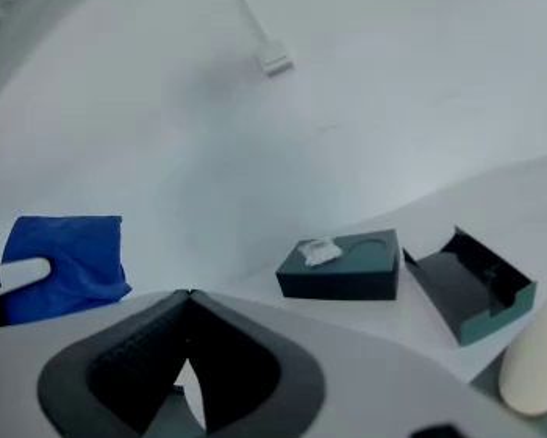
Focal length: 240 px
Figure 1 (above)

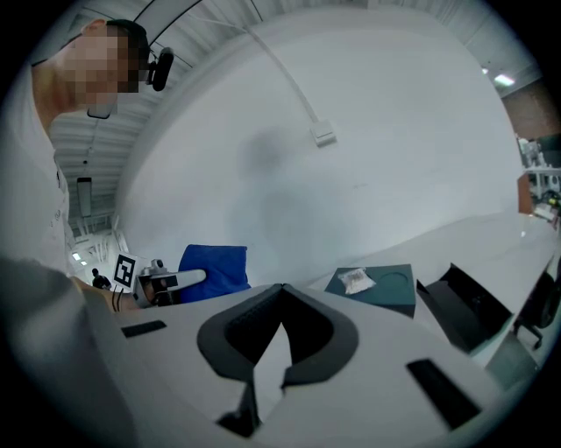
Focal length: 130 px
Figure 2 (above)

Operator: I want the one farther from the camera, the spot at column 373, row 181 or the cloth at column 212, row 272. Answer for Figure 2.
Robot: The spot at column 373, row 181.
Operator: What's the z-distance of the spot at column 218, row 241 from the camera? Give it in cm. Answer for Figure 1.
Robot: The spot at column 218, row 241 sits about 83 centimeters away.
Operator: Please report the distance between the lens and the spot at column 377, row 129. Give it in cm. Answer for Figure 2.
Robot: It's roughly 43 centimeters from the lens.
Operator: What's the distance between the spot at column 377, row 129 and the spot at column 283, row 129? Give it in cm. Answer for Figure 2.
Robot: Roughly 42 centimeters in a straight line.
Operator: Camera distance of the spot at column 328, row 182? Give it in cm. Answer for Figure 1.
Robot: It's 76 centimeters away.
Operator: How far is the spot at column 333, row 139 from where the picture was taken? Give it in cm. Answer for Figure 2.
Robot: I'd say 48 centimeters.
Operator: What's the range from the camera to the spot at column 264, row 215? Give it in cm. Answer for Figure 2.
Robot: The spot at column 264, row 215 sits about 63 centimeters away.
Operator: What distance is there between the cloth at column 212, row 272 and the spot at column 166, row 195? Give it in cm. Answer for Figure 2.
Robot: The distance is about 102 centimeters.
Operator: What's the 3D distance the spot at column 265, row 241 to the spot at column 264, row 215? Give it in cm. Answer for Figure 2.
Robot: Just about 13 centimeters.
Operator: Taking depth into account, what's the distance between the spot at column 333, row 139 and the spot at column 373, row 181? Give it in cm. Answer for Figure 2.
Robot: It comes to 24 centimeters.
